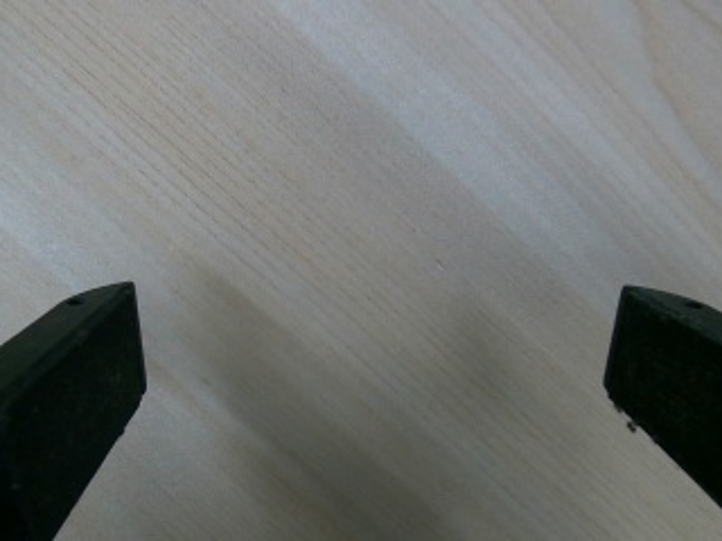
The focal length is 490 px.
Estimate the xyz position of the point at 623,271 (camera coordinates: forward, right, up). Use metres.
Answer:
(0.126, 0.066, 0.000)

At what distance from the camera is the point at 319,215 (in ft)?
0.382

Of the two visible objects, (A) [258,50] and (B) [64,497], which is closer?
(B) [64,497]

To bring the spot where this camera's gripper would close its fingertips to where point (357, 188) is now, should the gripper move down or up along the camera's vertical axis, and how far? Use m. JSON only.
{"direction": "up", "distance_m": 0.026}

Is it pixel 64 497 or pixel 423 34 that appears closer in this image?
pixel 64 497

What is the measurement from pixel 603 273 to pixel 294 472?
0.091 m

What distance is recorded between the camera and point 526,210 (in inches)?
4.84

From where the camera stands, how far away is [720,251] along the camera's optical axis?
12.9 cm

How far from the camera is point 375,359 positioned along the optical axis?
0.119 meters

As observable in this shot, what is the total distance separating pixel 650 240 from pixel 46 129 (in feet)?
0.487

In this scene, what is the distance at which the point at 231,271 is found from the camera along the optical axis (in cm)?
11.4

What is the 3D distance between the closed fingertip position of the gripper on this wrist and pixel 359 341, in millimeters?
12

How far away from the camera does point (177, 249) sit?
11.3 cm

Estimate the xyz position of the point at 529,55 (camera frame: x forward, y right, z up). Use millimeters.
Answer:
(122, 41, 53)

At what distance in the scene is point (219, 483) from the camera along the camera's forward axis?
0.380 ft

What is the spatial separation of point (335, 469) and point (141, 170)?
0.280 ft

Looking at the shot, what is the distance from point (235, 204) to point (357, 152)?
31mm

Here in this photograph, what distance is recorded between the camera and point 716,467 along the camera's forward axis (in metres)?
0.071

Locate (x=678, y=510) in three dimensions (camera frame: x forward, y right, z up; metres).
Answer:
(0.130, 0.081, -0.062)

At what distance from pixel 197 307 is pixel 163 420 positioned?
0.028 metres

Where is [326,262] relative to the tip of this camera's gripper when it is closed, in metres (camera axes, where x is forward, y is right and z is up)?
(0.004, -0.010, 0.008)

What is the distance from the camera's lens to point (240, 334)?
11.5 centimetres

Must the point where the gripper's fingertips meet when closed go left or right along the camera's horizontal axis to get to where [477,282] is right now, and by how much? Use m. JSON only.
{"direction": "right", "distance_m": 0.026}

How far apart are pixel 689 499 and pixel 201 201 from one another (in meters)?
0.144

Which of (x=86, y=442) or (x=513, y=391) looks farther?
(x=513, y=391)
